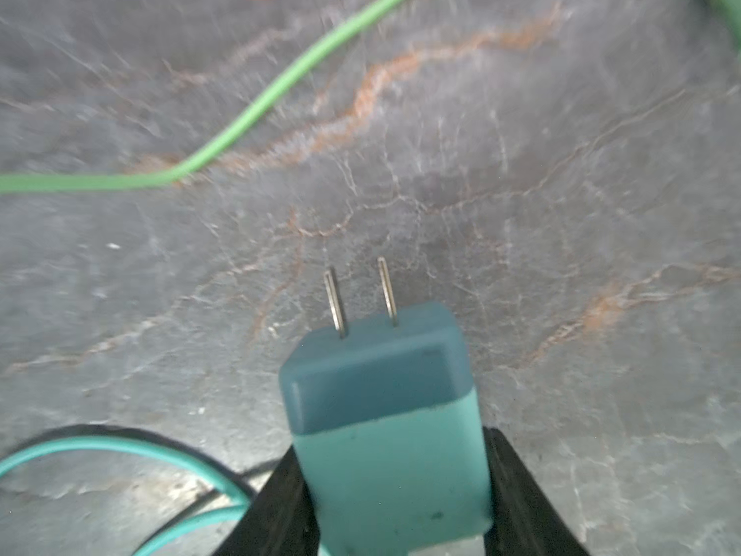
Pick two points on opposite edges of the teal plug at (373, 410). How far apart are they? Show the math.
True span: about 3.9 cm
Edges: (290, 429), (475, 388)
Apparent span = sqrt((475 - 290)^2 + (429 - 388)^2) = 189 px
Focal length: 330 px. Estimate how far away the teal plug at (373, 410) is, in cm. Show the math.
Depth = focal length * true span / apparent span = 330 * 3.9 / 189 = 6.8 cm
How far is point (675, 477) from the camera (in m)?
0.121
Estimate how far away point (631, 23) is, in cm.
12.5
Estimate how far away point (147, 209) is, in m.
0.117
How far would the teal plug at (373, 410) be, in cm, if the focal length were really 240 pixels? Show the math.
Depth = focal length * true span / apparent span = 240 * 3.9 / 189 = 5.0 cm
